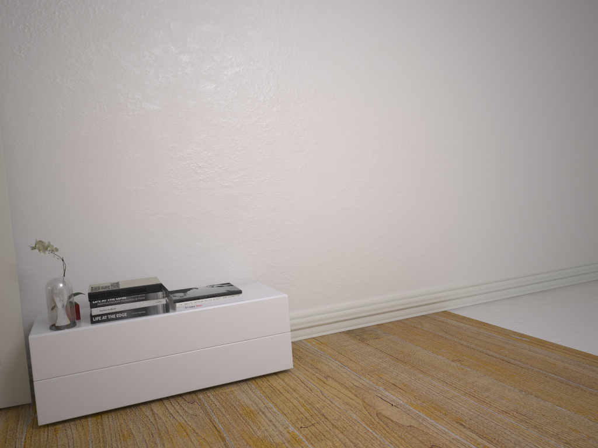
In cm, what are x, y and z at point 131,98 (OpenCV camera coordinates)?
(-104, -69, 285)

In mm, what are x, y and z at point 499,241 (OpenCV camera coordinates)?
(1398, 129, 4020)

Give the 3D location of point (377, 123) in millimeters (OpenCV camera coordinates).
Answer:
(393, -688, 3516)

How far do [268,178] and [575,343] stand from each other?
2.04m

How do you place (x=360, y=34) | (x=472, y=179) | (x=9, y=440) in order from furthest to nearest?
(x=472, y=179)
(x=360, y=34)
(x=9, y=440)

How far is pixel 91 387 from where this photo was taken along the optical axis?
2337mm

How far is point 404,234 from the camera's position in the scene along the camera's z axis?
364 centimetres

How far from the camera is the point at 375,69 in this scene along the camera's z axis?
11.5 ft

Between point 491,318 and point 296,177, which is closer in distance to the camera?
point 296,177

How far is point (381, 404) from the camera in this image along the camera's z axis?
2291mm

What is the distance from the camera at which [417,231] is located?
3691 mm

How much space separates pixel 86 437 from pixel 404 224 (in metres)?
2.33

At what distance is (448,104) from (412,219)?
0.89 meters

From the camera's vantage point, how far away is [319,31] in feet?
10.8

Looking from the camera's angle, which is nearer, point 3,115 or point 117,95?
point 3,115

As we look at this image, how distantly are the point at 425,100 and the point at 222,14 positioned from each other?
1.51m

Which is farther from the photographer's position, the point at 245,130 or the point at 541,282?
the point at 541,282

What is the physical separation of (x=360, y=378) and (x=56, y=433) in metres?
1.40

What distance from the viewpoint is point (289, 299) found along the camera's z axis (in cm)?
329

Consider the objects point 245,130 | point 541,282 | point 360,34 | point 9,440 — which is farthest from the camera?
point 541,282

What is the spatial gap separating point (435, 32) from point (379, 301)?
6.39 ft

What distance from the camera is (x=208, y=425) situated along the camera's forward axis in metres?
2.20

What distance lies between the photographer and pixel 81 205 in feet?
9.07
